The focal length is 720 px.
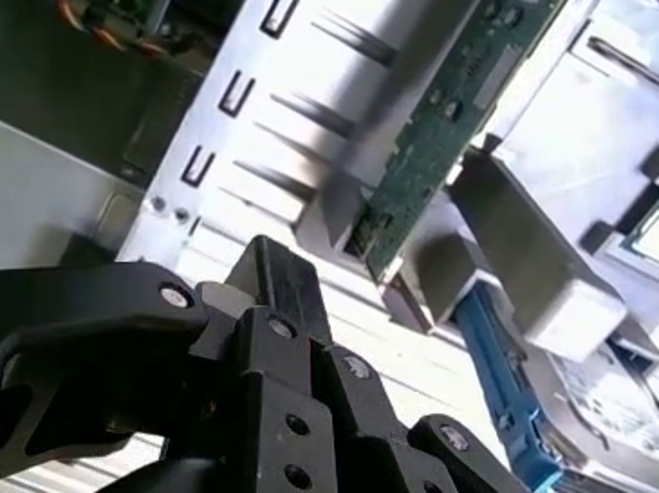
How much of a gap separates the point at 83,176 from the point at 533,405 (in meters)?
0.196

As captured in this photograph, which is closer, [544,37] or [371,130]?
[544,37]

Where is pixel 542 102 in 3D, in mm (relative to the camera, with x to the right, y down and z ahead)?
(101, -68, 362)

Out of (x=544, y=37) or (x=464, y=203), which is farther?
(x=464, y=203)

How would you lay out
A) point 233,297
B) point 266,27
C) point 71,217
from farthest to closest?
point 71,217 > point 266,27 > point 233,297

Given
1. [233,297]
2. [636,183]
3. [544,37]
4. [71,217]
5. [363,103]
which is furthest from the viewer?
[636,183]

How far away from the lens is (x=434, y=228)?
388 mm

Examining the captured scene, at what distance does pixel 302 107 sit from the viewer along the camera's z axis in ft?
1.177

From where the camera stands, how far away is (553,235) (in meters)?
0.288

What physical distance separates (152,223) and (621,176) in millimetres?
274

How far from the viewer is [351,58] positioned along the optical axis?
350mm

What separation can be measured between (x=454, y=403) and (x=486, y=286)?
0.112 metres

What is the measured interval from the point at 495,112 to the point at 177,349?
21.0 centimetres

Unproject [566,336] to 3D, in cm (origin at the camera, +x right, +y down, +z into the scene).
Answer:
(8.2, 3.2, 25.9)

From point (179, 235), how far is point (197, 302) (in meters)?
0.084

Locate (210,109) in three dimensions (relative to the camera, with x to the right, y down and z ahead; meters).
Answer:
(-0.030, -0.035, 0.182)

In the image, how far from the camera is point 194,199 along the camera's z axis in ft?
0.632

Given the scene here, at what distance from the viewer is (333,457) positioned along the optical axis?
88 mm

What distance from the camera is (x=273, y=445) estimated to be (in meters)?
0.083

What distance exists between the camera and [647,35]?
13.88 inches

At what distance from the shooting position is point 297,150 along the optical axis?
1.207 feet

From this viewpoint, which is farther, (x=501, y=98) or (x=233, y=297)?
(x=501, y=98)

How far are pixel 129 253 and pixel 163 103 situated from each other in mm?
94
